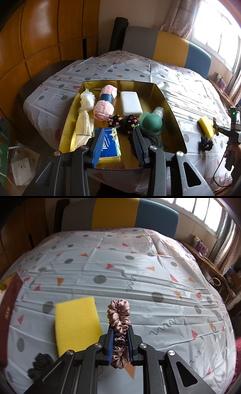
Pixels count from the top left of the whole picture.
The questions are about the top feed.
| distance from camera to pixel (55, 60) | 66.6 cm |
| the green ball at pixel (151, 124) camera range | 22.4 cm |
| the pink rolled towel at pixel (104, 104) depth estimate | 25.0 cm |
